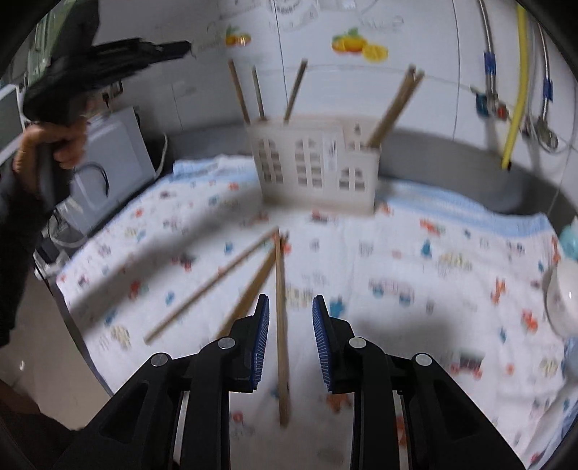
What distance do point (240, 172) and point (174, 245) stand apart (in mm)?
231

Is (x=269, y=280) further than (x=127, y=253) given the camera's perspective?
No

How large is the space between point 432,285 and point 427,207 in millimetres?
170

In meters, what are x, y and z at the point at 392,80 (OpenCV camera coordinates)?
(0.181, -0.286, 0.274)

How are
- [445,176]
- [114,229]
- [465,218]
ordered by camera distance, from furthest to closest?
[114,229] > [445,176] > [465,218]

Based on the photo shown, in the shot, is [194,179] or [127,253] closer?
[127,253]

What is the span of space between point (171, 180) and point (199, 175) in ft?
0.312

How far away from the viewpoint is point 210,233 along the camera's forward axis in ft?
1.113

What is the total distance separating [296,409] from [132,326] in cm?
22.4

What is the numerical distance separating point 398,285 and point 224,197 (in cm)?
34.1

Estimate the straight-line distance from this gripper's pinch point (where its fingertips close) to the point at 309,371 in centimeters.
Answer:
9.3

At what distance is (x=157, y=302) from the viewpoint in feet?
0.820

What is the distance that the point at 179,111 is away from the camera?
1.560 feet

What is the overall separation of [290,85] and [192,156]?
1.085 feet

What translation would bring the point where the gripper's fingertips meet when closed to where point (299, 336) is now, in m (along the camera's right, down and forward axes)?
(0.010, 0.052, 0.075)

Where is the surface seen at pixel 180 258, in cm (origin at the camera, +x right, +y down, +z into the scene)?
(-16.2, 1.8, 30.4)

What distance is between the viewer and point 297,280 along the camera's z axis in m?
0.255

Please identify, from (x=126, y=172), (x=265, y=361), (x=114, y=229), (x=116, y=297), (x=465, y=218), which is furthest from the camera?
(x=126, y=172)

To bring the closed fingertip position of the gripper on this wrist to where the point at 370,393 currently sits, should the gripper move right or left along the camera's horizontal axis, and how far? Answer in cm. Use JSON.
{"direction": "right", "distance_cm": 2.4}

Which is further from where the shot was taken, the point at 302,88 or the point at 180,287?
the point at 302,88

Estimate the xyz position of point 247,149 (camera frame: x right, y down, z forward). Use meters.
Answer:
(-0.091, -0.217, 0.462)

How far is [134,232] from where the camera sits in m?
0.376

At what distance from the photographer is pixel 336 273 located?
0.255 meters

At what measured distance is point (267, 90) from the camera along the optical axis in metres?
0.375

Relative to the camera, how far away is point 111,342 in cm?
20.4

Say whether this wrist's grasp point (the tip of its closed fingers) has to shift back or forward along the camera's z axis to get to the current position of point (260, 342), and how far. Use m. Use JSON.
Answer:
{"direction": "back", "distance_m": 0.041}

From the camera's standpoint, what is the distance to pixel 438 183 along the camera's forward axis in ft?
1.128
